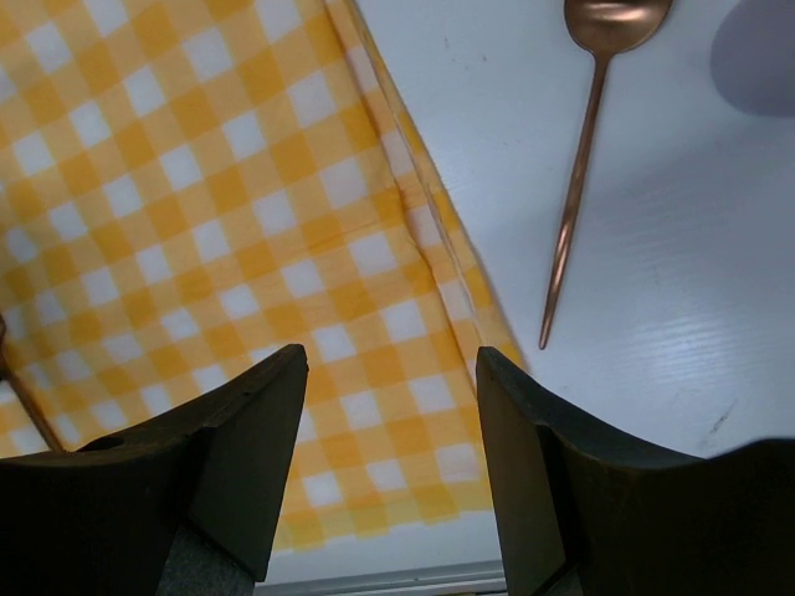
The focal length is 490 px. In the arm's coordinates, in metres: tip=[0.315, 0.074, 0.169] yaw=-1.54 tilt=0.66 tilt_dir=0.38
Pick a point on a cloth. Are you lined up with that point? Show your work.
Cloth: pixel (225, 195)
Where the gripper would land if it went straight down: (467, 264)
Gap right in the image ≈ -0.156 m
Gap up in the image ≈ 0.039 m
Image right, in the arm's axes = (cos(yaw), sin(yaw)) = (cos(-1.54), sin(-1.54)) = (0.031, -1.000)
Image up, in the arm's axes = (-sin(yaw), cos(yaw)) = (1.000, 0.031)
Move = gap right × image right + gap up × image up = -0.156 × (0.031, -1.000) + 0.039 × (1.000, 0.031) = (0.034, 0.157) m
Goal = tip + move = (0.315, 0.074) + (0.034, 0.157) = (0.349, 0.231) m
Distance to move = √(0.034² + 0.157²) = 0.161 m
Lined up (within 0.02 m)? 0.161 ≥ 0.02, so no
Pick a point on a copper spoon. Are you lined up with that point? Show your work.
Copper spoon: pixel (605, 27)
Where the gripper would land if it went straight down: (467, 264)
Gap right in the image ≈ 0.066 m
Gap up in the image ≈ 0.124 m
Image right, in the arm's axes = (cos(yaw), sin(yaw)) = (cos(-1.54), sin(-1.54)) = (0.031, -1.000)
Image up, in the arm's axes = (-sin(yaw), cos(yaw)) = (1.000, 0.031)
Move = gap right × image right + gap up × image up = 0.066 × (0.031, -1.000) + 0.124 × (1.000, 0.031) = (0.126, -0.062) m
Goal = tip + move = (0.315, 0.074) + (0.126, -0.062) = (0.441, 0.012) m
Distance to move = √(0.126² + (-0.062)²) = 0.140 m
Lined up (within 0.02 m)? 0.140 ≥ 0.02, so no
